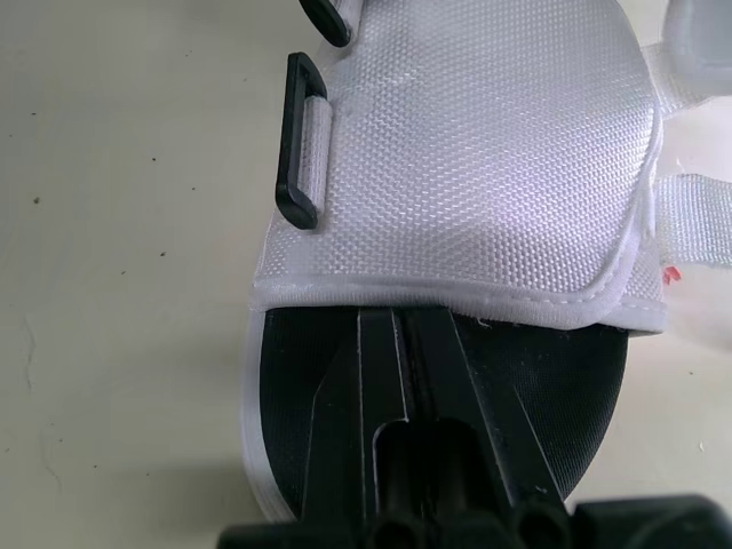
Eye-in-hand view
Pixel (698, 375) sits 5.5 inches from the camera.
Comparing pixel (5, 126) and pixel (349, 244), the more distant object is pixel (5, 126).
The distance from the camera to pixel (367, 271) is 3.6 inches.
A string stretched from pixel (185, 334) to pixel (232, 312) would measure 0.5 inches.
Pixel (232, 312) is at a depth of 4.4 inches.
